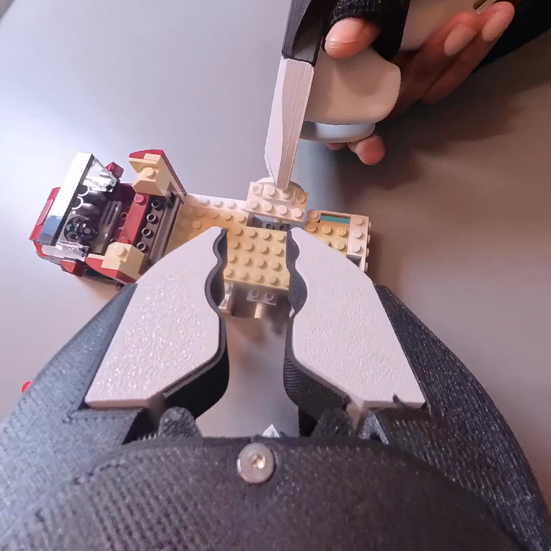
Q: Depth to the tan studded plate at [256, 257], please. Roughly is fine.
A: Approximately 17 cm.
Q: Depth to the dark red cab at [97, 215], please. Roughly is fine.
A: Approximately 16 cm.
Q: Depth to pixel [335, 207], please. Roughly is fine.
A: Approximately 19 cm.
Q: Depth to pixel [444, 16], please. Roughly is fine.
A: Approximately 15 cm.
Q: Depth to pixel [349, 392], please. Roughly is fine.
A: Approximately 7 cm.
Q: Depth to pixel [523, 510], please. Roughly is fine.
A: Approximately 5 cm.
